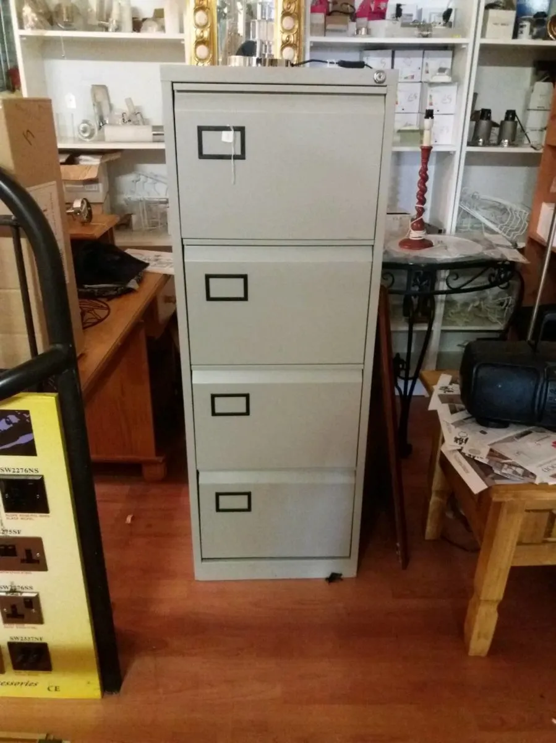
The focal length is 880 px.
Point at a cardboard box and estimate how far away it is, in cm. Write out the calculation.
Location: (88, 178)
Edge pixels: (65, 198), (120, 152)
Apparent span = √((120 - 65)² + (198 - 152)²) = 72 px
Real span ≈ 20.4 cm
Depth = focal length × real span / apparent span = 880 × 20.4 / 72 = 249.3 cm
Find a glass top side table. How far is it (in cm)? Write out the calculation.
Location: (433, 286)
Edge pixels: (400, 453), (474, 234)
Apparent span = √((474 - 400)² + (453 - 234)²) = 231 px
Real span ≈ 64.5 cm
Depth = focal length × real span / apparent span = 880 × 64.5 / 231 = 245.7 cm
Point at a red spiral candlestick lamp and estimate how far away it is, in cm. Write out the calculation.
Location: (419, 221)
Edge pixels: (414, 249), (430, 108)
Apparent span = √((430 - 414)² + (249 - 108)²) = 142 px
Real span ≈ 39.1 cm
Depth = focal length × real span / apparent span = 880 × 39.1 / 142 = 242.3 cm
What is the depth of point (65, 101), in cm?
268.1
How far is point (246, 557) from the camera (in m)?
2.10
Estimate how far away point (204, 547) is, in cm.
208.4
